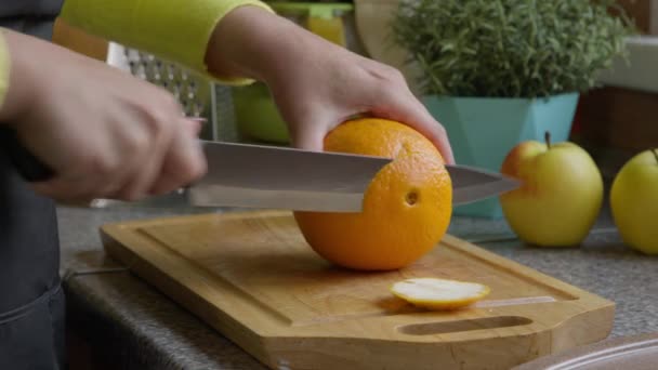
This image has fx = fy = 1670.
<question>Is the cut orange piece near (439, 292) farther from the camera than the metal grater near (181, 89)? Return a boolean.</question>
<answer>false</answer>
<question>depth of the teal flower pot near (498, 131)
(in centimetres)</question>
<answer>roughly 126.9 cm</answer>
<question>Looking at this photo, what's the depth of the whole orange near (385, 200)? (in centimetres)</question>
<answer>roughly 97.5 cm</answer>
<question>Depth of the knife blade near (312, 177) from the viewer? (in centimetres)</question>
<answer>roughly 94.4 cm</answer>
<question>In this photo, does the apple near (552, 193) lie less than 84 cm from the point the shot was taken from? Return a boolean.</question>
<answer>false</answer>
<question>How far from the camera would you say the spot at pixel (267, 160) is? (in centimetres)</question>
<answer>roughly 92.5 cm</answer>
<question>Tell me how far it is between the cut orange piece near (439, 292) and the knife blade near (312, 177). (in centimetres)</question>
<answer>roughly 9.8 cm</answer>
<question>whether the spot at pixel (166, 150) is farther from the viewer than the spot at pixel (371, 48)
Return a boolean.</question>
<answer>false</answer>
